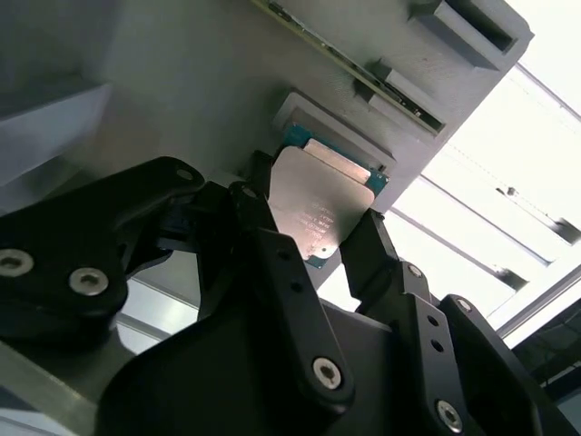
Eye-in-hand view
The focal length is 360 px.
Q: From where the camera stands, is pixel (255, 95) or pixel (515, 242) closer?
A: pixel (255, 95)
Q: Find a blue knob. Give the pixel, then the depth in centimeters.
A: I can't find the blue knob in this picture.
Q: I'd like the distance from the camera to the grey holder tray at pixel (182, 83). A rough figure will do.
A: 16 cm
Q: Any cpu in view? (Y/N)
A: Y
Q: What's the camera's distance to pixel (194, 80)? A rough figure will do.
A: 16 cm
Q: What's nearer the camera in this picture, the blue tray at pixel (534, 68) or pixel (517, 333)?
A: I can't tell, because I don't see any blue tray.
